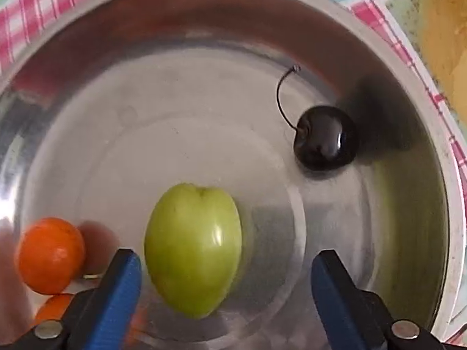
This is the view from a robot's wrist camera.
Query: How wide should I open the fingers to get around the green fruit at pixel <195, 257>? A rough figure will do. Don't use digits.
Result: four centimetres
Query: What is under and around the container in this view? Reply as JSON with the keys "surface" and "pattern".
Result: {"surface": "what looks like a cloth", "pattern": "pink and white checks"}
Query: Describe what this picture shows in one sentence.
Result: A gripper reaches into a shiny metal bowl holding a green fruit, a dark cherry with its stem, and some orange fruit at the lower left.
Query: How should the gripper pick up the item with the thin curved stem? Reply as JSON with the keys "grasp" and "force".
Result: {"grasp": "close the fingers around the round body rather than pulling on the stem", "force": "gentle, so the soft skin is not crushed"}
